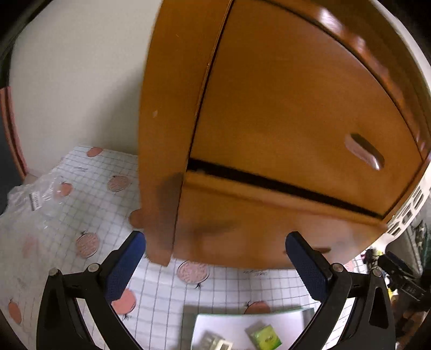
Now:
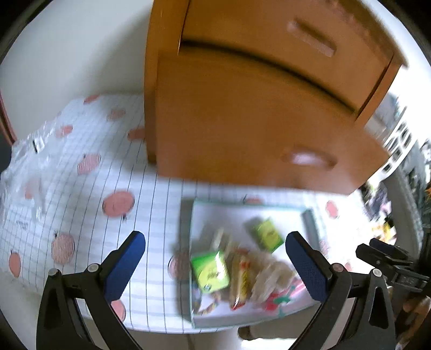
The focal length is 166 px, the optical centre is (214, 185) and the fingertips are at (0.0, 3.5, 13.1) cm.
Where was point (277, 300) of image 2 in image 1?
out of view
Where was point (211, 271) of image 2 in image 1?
out of view
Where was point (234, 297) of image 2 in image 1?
out of view
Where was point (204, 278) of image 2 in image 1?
out of view
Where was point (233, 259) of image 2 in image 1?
out of view
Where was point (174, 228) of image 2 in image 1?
[176, 332]
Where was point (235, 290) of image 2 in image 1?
out of view
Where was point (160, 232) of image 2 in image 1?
[162, 335]
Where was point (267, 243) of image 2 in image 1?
[264, 348]
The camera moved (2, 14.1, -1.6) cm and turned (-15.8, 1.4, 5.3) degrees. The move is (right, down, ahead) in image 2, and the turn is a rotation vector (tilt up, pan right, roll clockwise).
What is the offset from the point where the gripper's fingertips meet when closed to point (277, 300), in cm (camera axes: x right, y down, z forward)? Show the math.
Same point in image 1: out of view, so can't triangulate
Depth by eye ≈ 25.5 cm
Right of the camera ≈ 12.7 cm
Down from the camera ≈ 22.8 cm
Offset = (right, down, depth) − fingertips = (12.7, 22.8, 25.5) − (0.0, 3.5, 13.1) = (12.7, 19.3, 12.4) cm
Between the fingers? no
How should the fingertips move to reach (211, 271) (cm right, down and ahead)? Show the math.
Same point in image 1: out of view, so can't triangulate
Depth by eye ≈ 24.1 cm
Right of the camera ≈ -0.4 cm
Down from the camera ≈ 13.7 cm
Offset = (right, down, depth) − fingertips = (-0.4, 13.7, 24.1) − (0.0, 3.5, 13.1) = (-0.4, 10.2, 11.0) cm
Between the fingers? no
